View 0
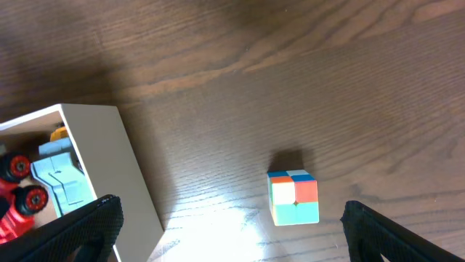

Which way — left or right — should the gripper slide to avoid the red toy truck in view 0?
Right.

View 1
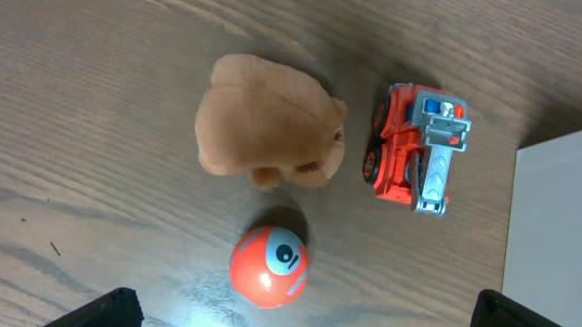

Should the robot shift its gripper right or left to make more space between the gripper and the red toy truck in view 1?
Left.

